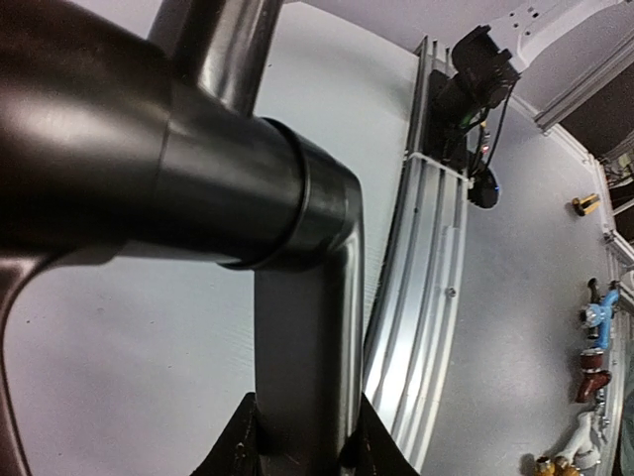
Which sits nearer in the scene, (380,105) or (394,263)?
(394,263)

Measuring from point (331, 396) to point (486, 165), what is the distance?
48.5 centimetres

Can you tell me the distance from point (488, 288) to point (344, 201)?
1.274 ft

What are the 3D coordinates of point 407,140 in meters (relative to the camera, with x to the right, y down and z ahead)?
(0.138, -0.128, 0.444)

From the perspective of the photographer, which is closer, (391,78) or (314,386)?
(314,386)

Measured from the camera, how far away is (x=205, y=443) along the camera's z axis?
0.800 feet

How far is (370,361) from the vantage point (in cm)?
30.7

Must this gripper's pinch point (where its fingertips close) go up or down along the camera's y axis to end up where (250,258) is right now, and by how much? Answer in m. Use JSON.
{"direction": "up", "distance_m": 0.047}

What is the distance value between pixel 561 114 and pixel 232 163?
751 millimetres

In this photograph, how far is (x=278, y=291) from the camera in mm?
71

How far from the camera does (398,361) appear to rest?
0.311 m

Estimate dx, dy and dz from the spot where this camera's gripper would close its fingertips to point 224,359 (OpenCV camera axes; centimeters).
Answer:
(-7.4, 6.0, 18.3)

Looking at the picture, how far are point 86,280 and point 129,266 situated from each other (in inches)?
1.75

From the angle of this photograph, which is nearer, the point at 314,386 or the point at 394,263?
the point at 314,386

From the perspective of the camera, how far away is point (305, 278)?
0.067 meters

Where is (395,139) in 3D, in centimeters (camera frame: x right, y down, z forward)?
(11.8, -12.5, 43.4)

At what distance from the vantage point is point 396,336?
12.64 inches

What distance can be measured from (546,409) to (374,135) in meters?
0.449

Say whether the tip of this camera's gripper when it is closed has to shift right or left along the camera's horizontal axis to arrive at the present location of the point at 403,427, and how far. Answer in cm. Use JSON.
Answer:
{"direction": "right", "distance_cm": 9.4}

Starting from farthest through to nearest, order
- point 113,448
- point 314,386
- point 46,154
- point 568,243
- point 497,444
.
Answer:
point 568,243
point 497,444
point 113,448
point 314,386
point 46,154

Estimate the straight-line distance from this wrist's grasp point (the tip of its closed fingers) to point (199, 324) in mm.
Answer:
213

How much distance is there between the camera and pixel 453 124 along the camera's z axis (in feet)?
1.447

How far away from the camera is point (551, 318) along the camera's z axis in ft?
1.300

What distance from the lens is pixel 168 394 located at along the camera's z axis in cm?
25.1

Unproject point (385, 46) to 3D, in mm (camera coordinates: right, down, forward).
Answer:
(136, -326, 520)

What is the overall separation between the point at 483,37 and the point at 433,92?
147 millimetres

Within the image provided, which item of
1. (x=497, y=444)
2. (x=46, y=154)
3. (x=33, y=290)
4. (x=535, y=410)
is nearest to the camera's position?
(x=46, y=154)
